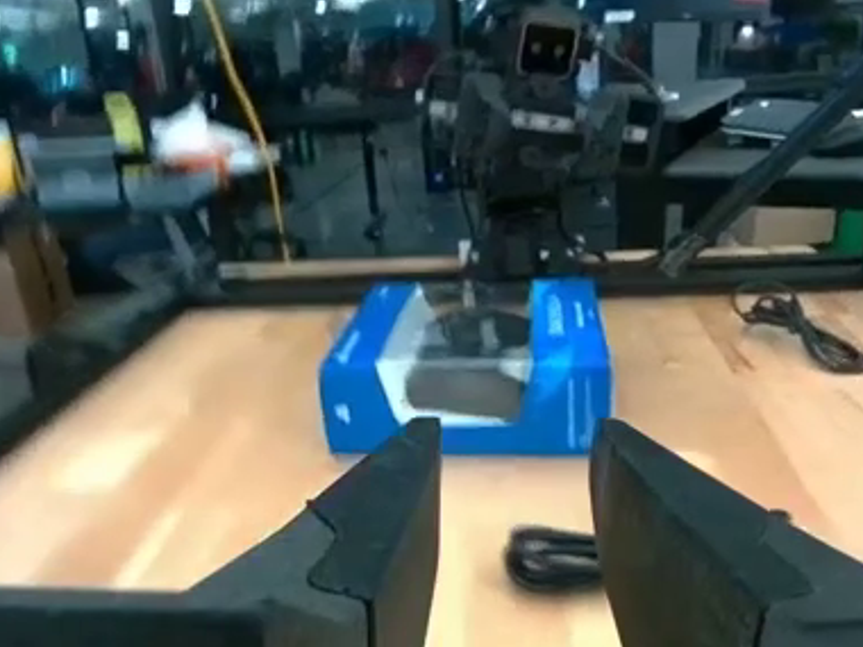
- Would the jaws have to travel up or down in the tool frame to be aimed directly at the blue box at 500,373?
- down
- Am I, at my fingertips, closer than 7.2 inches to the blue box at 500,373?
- no
